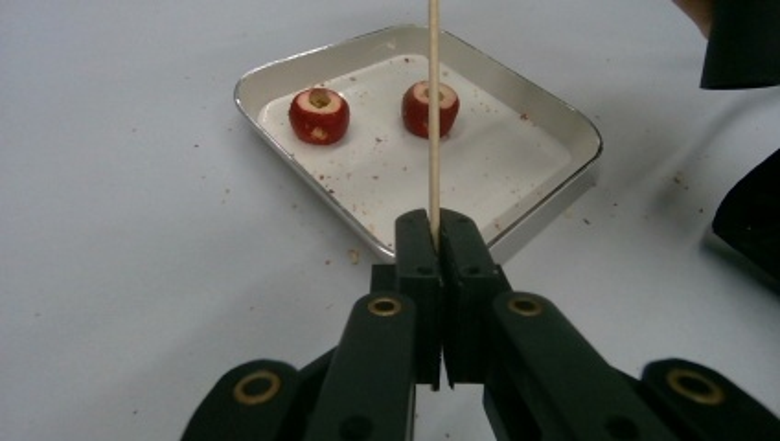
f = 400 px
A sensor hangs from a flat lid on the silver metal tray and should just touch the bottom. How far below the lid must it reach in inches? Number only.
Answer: 0.6
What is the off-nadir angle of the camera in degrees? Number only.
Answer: 40
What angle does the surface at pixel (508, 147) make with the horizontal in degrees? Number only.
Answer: 1
